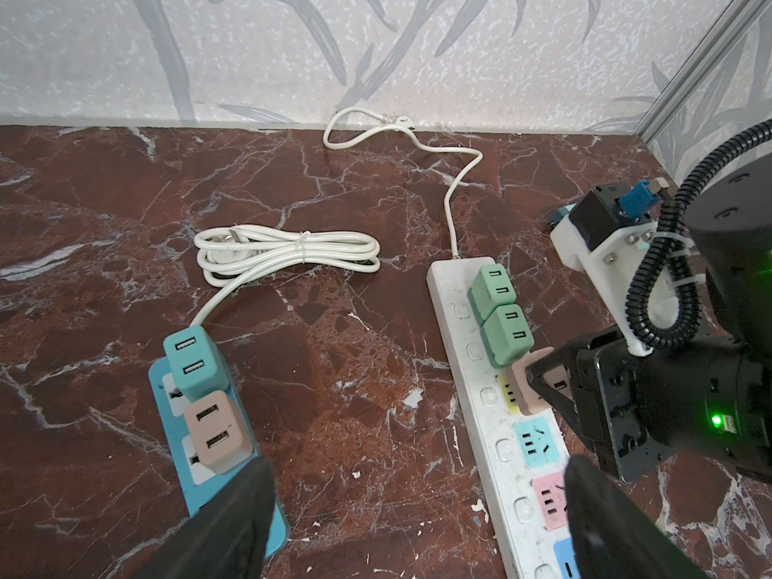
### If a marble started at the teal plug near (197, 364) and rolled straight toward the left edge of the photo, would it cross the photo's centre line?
no

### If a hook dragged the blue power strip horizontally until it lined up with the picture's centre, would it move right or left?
right

